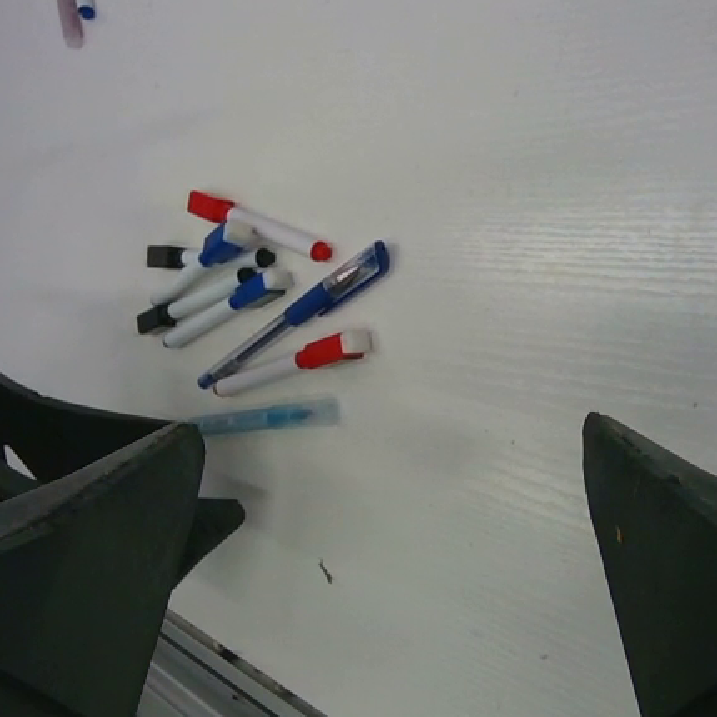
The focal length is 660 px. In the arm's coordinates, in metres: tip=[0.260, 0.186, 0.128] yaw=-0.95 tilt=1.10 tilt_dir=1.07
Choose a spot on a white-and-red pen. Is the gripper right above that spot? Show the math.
White-and-red pen: pixel (352, 344)
Spot straight below the gripper: (590, 414)
Offset right in the image ≈ -0.103 m
Offset up in the image ≈ 0.028 m
Image right, in the arm's axes = (cos(yaw), sin(yaw)) = (cos(-0.95), sin(-0.95)) = (0.582, -0.813)
Image up, in the arm's axes = (-sin(yaw), cos(yaw)) = (0.813, 0.582)
Move = offset right · image right + offset up · image up = -0.103 · (0.582, -0.813) + 0.028 · (0.813, 0.582) = (-0.037, 0.100) m
Goal = tip + move = (0.260, 0.186) + (-0.037, 0.100) = (0.223, 0.286) m
Length of the move = √((-0.037)² + 0.100²) = 0.107 m
Lined up (within 0.02 m)? 0.107 ≥ 0.02, so no
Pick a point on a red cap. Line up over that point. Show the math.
Red cap: pixel (204, 205)
Spot straight below the gripper: (590, 414)
Offset right in the image ≈ -0.203 m
Offset up in the image ≈ 0.106 m
Image right, in the arm's axes = (cos(yaw), sin(yaw)) = (cos(-0.95), sin(-0.95)) = (0.582, -0.813)
Image up, in the arm's axes = (-sin(yaw), cos(yaw)) = (0.813, 0.582)
Move = offset right · image right + offset up · image up = -0.203 · (0.582, -0.813) + 0.106 · (0.813, 0.582) = (-0.032, 0.227) m
Goal = tip + move = (0.260, 0.186) + (-0.032, 0.227) = (0.228, 0.413) m
Length of the move = √((-0.032)² + 0.227²) = 0.229 m
Lined up before the move (within 0.02 m)? 0.229 ≥ 0.02, so no
